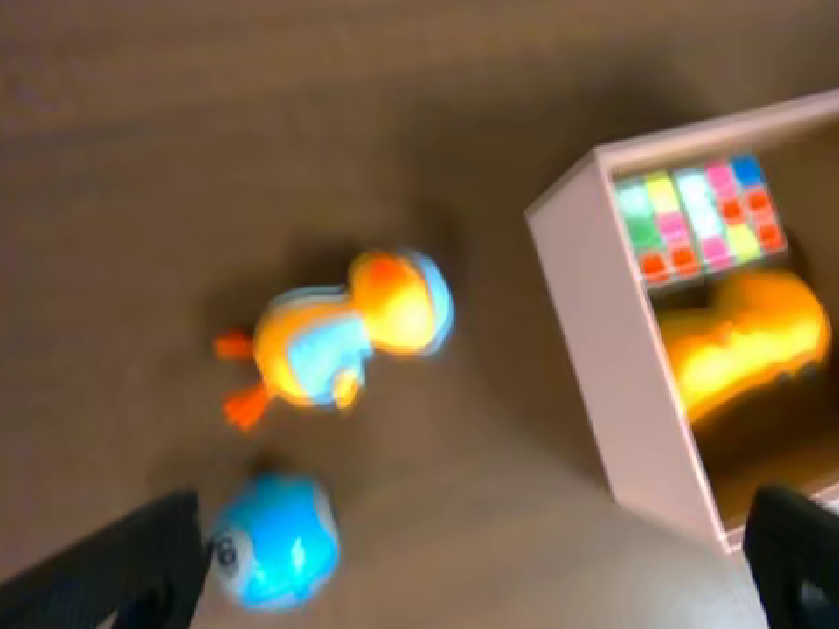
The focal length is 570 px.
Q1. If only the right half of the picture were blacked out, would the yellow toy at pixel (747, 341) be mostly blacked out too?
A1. yes

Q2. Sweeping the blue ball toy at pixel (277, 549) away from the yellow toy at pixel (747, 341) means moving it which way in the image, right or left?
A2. left

